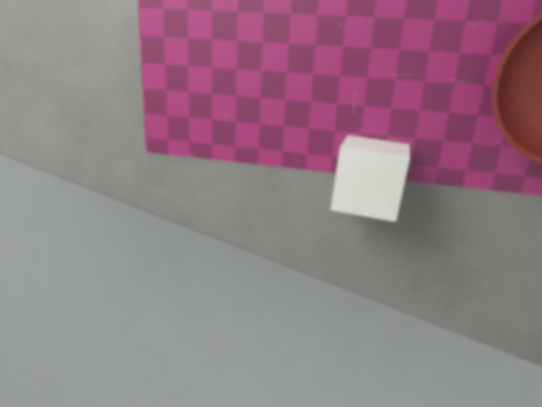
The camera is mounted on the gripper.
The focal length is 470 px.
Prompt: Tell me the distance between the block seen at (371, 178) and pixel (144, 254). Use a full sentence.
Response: The 3D distance between the block seen at (371, 178) and pixel (144, 254) comes to 50.6 inches.

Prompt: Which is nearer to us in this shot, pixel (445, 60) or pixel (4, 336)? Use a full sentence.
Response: Of pixel (445, 60) and pixel (4, 336), nearest the camera position is pixel (445, 60).

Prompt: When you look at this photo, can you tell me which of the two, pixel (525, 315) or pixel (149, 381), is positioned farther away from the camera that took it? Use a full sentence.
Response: Seen from the camera, of pixel (525, 315) and pixel (149, 381) the further one is pixel (149, 381).

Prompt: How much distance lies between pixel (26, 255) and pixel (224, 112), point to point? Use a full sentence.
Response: The real-world distance between pixel (26, 255) and pixel (224, 112) is approximately 59.5 inches.

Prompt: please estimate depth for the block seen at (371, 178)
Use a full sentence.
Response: Along the camera's viewing axis, the block seen at (371, 178) is 11.9 inches out.

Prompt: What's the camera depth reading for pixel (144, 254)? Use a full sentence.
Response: The range from the camera to pixel (144, 254) is 58.6 inches.

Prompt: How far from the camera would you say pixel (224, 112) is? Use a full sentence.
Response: The distance from the camera to pixel (224, 112) is 14.1 inches.

